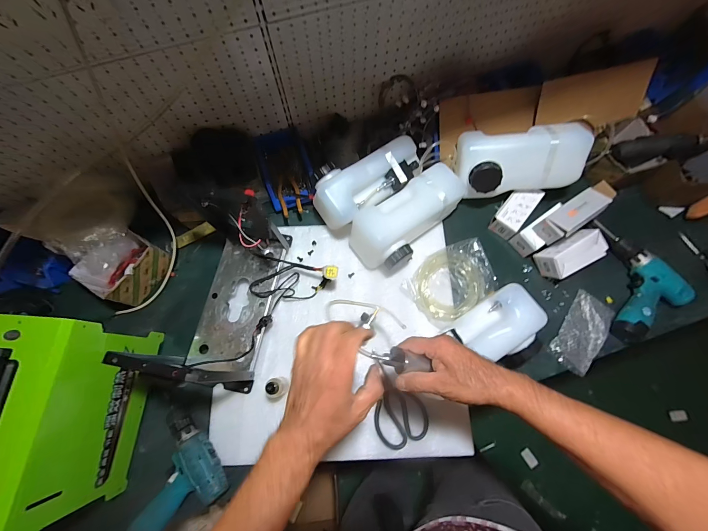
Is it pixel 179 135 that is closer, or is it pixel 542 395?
pixel 542 395

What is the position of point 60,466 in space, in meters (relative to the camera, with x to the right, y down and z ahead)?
(-0.436, 0.298, 0.453)

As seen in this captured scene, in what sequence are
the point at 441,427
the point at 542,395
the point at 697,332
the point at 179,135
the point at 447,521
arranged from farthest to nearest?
1. the point at 697,332
2. the point at 179,135
3. the point at 441,427
4. the point at 447,521
5. the point at 542,395

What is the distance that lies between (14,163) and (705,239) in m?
1.574

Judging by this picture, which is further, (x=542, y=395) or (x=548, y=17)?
(x=548, y=17)

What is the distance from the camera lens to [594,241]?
26.41 inches

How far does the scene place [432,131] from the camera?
29.30 inches

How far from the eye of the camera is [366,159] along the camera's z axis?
2.138ft

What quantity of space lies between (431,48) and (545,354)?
723 mm

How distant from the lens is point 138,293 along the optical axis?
0.678 m

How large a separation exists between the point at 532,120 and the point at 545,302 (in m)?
0.443

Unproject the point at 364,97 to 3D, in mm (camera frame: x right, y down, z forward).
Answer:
(25, -412, 747)

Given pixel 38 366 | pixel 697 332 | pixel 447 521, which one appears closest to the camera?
pixel 38 366

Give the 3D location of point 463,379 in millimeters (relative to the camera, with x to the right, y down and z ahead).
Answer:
(132, 138, 369)

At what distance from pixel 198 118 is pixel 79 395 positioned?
0.557 metres

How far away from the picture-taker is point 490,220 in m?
0.740

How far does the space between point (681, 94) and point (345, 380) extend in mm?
1110

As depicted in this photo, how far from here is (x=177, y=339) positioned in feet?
2.248

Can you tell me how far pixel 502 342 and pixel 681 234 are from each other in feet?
1.953

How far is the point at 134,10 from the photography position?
45.2 cm

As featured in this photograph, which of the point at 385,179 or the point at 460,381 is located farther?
the point at 385,179

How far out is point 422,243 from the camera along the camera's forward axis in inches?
28.73

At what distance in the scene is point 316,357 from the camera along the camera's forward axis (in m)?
0.353
